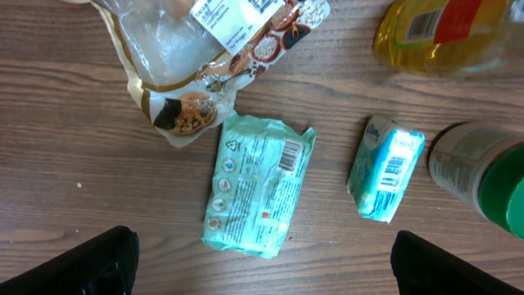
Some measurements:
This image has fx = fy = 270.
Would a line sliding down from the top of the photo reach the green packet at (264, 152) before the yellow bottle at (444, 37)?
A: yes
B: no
B
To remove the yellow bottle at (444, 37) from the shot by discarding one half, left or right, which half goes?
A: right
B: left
A
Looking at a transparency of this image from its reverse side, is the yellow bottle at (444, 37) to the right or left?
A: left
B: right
A
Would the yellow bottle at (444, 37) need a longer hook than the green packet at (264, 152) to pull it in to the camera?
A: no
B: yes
A
